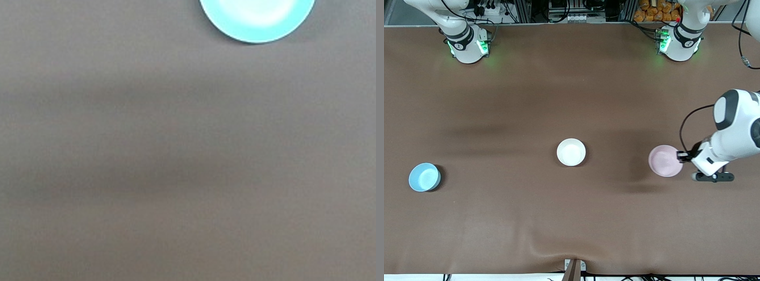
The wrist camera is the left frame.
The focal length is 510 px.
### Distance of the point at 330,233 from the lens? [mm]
594 millimeters

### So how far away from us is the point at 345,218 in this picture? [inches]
23.1 inches

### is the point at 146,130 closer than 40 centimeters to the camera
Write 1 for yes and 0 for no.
0

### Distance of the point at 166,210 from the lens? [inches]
24.0 inches

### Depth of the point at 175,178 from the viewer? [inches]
23.6 inches

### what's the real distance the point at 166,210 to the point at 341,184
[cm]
20.7 centimeters

